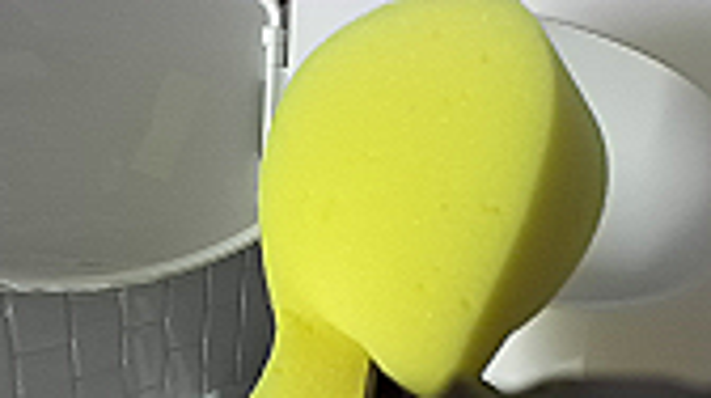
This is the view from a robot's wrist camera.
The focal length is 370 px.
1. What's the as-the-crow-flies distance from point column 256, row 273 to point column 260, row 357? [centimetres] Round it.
25 cm
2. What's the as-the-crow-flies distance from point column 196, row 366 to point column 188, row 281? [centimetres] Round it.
23 cm
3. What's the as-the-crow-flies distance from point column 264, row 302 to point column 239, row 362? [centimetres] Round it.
17 cm
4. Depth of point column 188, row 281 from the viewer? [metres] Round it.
0.79 m
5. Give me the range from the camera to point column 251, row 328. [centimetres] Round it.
92 cm
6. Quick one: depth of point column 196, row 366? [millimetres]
862 mm
